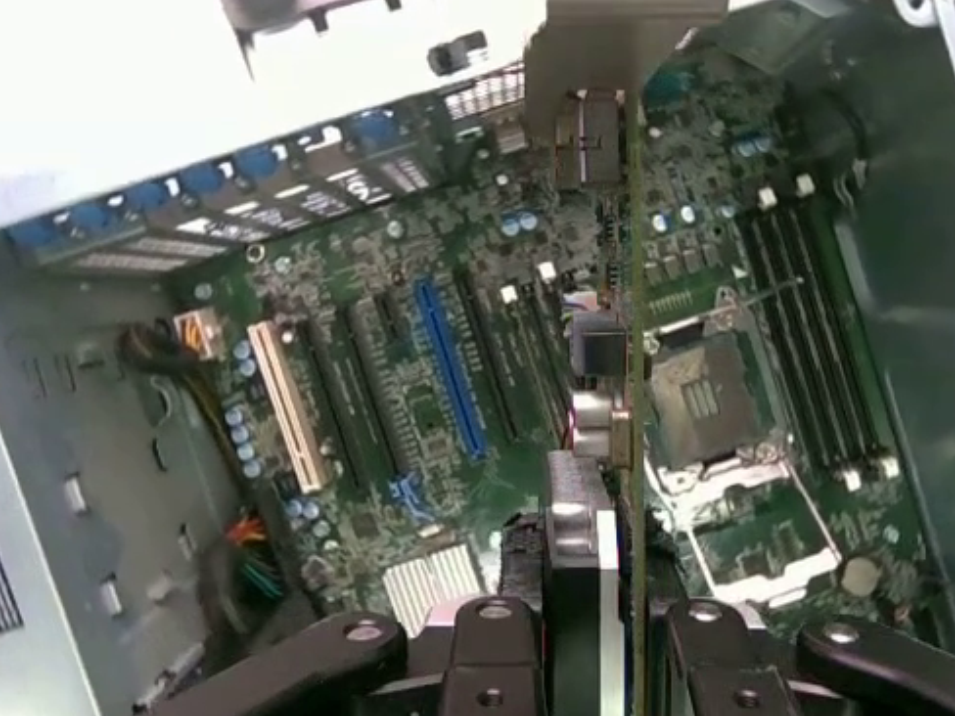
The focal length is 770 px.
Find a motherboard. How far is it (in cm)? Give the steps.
Position in the image: (400, 347)
Endpoints: (287, 526), (855, 319)
Span in pixels = √((855 − 287)² + (526 − 319)²) = 605 px
Real span ≈ 30.5 cm
Distance from the camera = focal length × real span ÷ span in pixels = 770 × 30.5 ÷ 605 = 38.8 cm
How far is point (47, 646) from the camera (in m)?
0.24
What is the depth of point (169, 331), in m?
0.37
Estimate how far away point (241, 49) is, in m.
0.40
